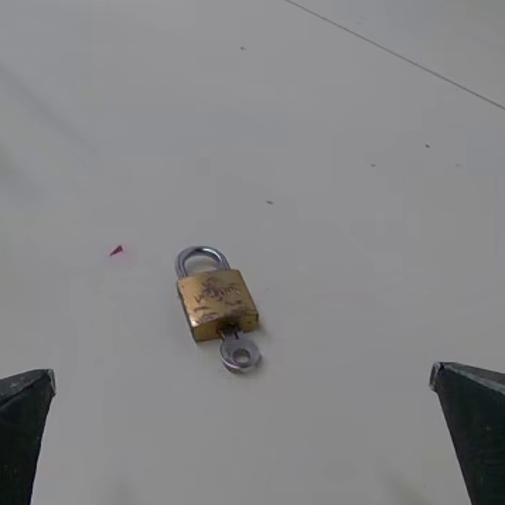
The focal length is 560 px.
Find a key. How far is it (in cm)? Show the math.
Position in the image: (239, 352)
Edge pixels: (221, 357), (256, 347)
Span in pixels = √((256 - 221)² + (357 - 347)²) = 36 px
Actual span ≈ 1.3 cm
Distance = focal length · actual span / span in pixels = 560 · 1.3 / 36 = 20.2 cm
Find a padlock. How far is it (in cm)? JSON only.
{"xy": [217, 302], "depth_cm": 19.2}
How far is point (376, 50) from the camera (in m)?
0.341
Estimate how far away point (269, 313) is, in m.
0.202
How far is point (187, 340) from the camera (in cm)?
19.4
